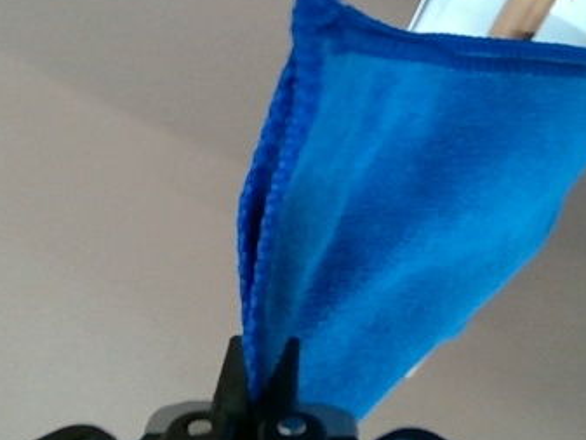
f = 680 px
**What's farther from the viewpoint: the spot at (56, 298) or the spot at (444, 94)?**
spot at (56, 298)

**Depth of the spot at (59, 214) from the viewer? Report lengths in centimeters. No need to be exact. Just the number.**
49

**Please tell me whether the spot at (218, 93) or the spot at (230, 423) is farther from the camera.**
spot at (218, 93)

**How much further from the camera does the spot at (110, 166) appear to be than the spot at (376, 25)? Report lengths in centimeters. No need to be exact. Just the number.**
33

